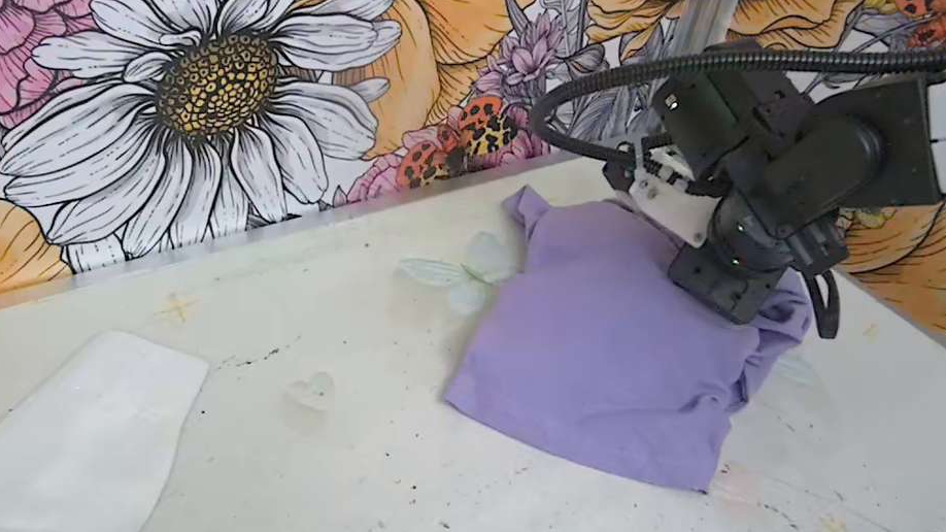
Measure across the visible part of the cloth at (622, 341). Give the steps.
Real size ≈ 20.7 cm
Opposite edges: (500, 292), (751, 394)
Apparent size = √((751 - 500)² + (394 - 292)²) = 271 px
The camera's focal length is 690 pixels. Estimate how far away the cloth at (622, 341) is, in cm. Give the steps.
Depth = focal length × real size / apparent size = 690 × 20.7 / 271 = 52.7 cm
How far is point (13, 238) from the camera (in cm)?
55.7
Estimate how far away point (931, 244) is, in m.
0.674
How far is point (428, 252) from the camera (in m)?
0.642
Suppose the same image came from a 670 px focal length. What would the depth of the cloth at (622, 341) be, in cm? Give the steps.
Depth = focal length × real size / apparent size = 670 × 20.7 / 271 = 51.2 cm
